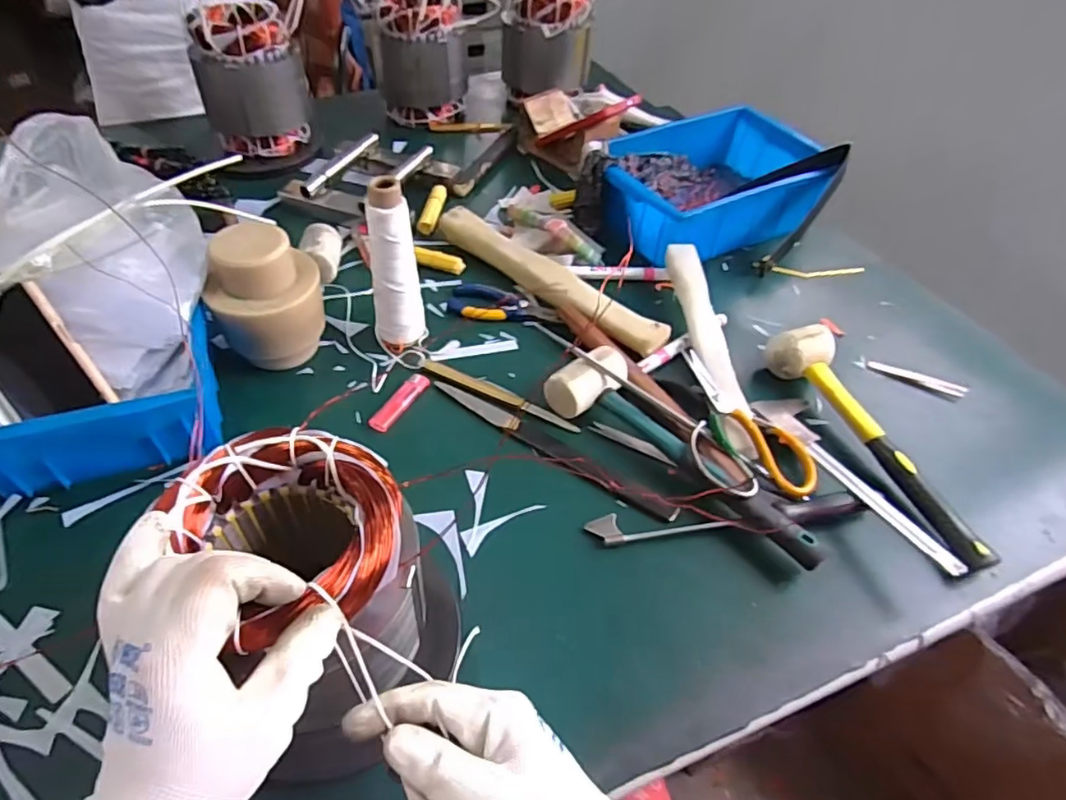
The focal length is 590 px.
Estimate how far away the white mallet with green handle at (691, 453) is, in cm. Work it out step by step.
Endpoints: (545, 381), (821, 552)
True size ≈ 29.8 cm
Size in the image = √((821 − 545)² + (552 − 381)²) = 325 px
Depth = focal length × true size ÷ size in the image = 590 × 29.8 ÷ 325 = 54.1 cm
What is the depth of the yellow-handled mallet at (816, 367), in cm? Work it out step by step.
Endpoints: (788, 330), (970, 572)
True size ≈ 28.5 cm
Size in the image = √((970 − 788)² + (572 − 330)²) = 303 px
Depth = focal length × true size ÷ size in the image = 590 × 28.5 ÷ 303 = 55.5 cm
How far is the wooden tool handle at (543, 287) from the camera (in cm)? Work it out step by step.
Endpoints: (441, 218), (661, 345)
True size ≈ 30.3 cm
Size in the image = √((661 − 441)² + (345 − 218)²) = 254 px
Depth = focal length × true size ÷ size in the image = 590 × 30.3 ÷ 254 = 70.4 cm
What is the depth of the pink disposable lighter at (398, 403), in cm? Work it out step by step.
Endpoints: (425, 376), (373, 430)
True size ≈ 7.6 cm
Size in the image = √((425 − 373)² + (430 − 376)²) = 75 px
Depth = focal length × true size ÷ size in the image = 590 × 7.6 ÷ 75 = 59.8 cm
